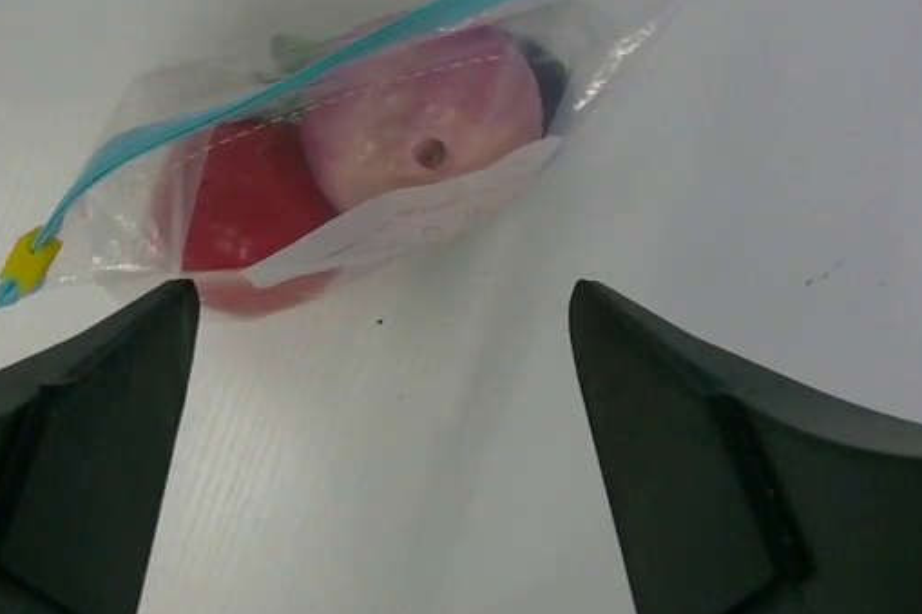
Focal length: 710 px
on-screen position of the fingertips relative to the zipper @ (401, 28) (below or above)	Below.
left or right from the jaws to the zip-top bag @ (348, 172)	Left.
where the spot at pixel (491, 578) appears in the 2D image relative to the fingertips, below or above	Below.
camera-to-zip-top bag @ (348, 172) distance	219 mm.
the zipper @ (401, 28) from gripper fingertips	64 mm.
